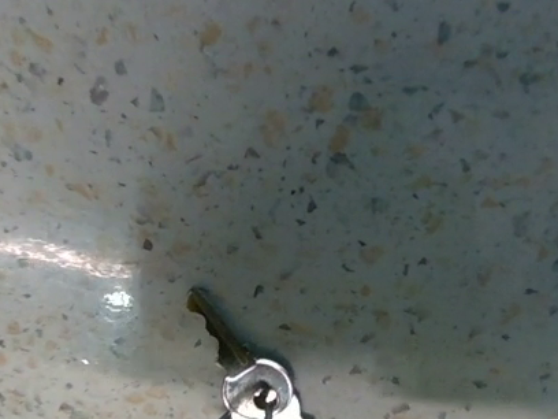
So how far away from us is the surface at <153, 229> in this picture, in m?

Depth: 0.097 meters.

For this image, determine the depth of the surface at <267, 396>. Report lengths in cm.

That's 10.5 centimeters.

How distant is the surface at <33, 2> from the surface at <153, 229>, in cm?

I get 4.1 centimeters.

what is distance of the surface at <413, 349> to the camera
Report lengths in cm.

Its depth is about 10.0 centimeters.

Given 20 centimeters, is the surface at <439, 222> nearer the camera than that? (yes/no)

Yes

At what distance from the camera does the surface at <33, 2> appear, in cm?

The camera is 8.7 centimeters from the surface at <33, 2>.

